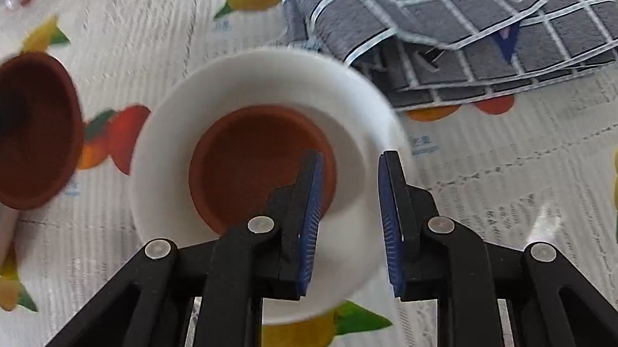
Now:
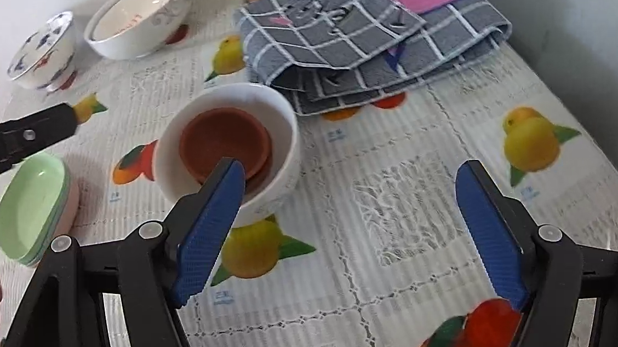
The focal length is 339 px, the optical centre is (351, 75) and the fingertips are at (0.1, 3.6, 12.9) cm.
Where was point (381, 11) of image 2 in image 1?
out of view
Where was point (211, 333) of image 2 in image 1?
out of view
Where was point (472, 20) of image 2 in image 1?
[602, 17]
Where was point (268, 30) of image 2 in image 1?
out of view
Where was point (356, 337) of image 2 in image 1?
out of view
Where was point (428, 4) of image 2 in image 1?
out of view
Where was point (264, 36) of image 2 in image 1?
out of view
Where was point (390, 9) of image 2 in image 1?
out of view
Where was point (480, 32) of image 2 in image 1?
[615, 38]
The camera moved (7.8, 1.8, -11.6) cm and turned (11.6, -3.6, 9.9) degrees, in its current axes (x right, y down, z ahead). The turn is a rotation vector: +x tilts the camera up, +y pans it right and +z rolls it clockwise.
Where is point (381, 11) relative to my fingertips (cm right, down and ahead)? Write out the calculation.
Match in image 1: out of view, so can't triangulate
Depth by eye: about 36.4 cm
Right of the camera: about 3.3 cm
Down from the camera: about -7.1 cm
Offset = (right, down, depth) - fingertips = (3.3, -7.1, 36.4) - (0.1, 3.6, 12.9) = (3.2, -10.7, 23.5) cm
Between the fingers? no
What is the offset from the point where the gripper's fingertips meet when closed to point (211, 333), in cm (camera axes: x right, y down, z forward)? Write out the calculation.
Match in image 1: out of view, so can't triangulate
Depth by eye: about 17.8 cm
Right of the camera: about -10.2 cm
Down from the camera: about 18.9 cm
Offset = (right, down, depth) - fingertips = (-10.2, 18.9, 17.8) - (0.1, 3.6, 12.9) = (-10.3, 15.3, 4.9) cm
Between the fingers? no
